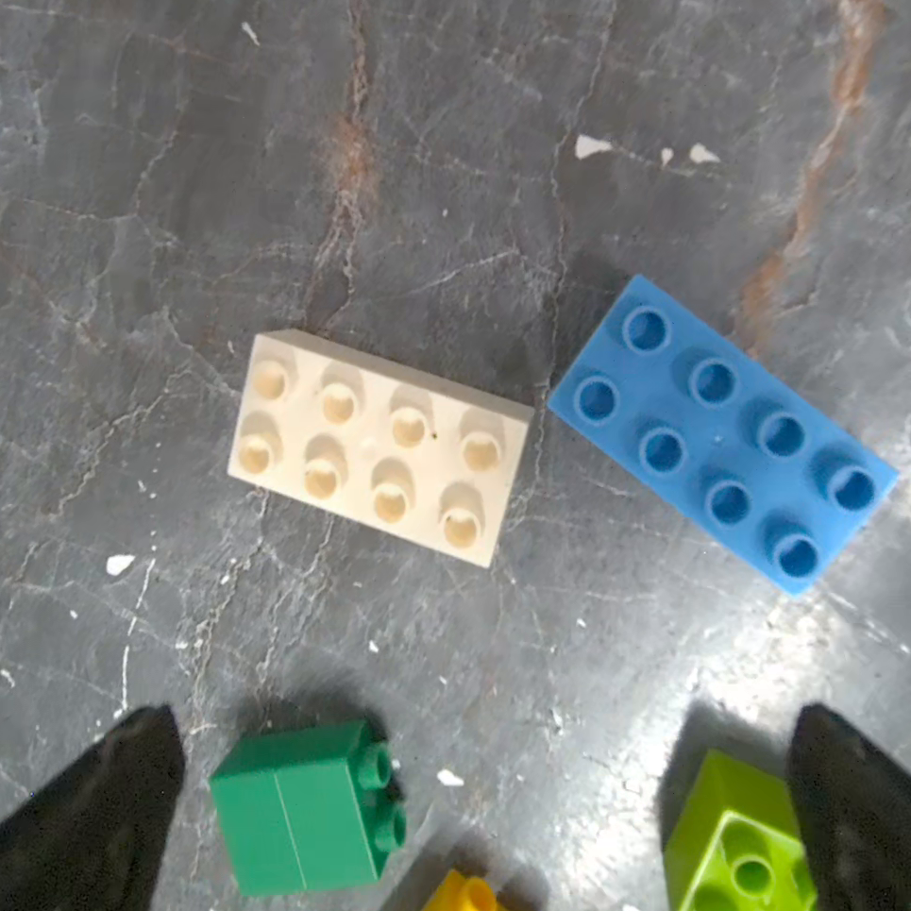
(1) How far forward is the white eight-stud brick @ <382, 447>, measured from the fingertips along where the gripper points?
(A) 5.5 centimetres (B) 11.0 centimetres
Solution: (A)
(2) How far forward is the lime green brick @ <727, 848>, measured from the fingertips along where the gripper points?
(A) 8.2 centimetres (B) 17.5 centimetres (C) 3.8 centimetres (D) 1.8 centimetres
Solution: (D)
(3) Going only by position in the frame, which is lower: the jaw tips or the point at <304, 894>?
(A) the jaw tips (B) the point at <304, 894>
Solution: (B)
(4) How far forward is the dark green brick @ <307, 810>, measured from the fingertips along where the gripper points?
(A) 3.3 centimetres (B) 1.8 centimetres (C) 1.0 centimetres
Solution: (A)
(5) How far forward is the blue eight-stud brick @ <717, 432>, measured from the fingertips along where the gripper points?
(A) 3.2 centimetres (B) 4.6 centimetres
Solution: (B)
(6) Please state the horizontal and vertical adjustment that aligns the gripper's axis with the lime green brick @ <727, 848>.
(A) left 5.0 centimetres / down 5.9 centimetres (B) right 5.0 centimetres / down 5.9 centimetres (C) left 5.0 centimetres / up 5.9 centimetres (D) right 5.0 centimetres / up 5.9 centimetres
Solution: (B)
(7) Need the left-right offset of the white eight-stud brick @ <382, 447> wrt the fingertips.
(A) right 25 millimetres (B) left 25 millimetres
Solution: (B)
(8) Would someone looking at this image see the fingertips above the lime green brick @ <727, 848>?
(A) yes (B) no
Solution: (A)
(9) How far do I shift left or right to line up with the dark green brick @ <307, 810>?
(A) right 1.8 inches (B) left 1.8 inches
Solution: (B)
